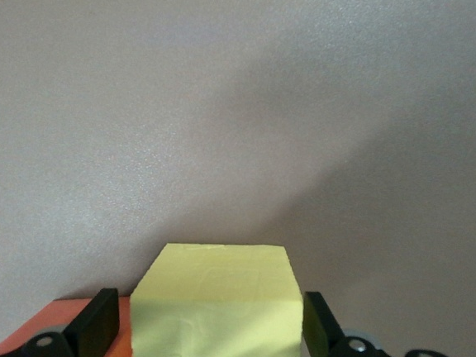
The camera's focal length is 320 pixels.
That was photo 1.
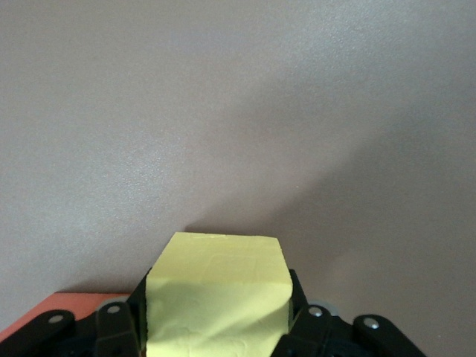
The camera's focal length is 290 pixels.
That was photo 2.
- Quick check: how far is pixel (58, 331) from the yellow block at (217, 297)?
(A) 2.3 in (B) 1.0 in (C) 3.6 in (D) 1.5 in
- (A)
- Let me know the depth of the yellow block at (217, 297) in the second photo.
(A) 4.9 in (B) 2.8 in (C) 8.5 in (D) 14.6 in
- (A)
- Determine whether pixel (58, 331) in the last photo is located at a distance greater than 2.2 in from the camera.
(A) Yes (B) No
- (A)
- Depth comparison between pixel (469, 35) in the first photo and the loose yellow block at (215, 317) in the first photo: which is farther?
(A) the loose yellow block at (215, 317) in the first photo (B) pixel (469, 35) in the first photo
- (B)
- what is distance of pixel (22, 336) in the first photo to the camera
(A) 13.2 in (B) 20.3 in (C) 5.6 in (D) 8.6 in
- (C)
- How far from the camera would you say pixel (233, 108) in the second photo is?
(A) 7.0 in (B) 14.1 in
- (A)
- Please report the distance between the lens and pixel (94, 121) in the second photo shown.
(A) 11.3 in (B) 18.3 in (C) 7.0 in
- (C)
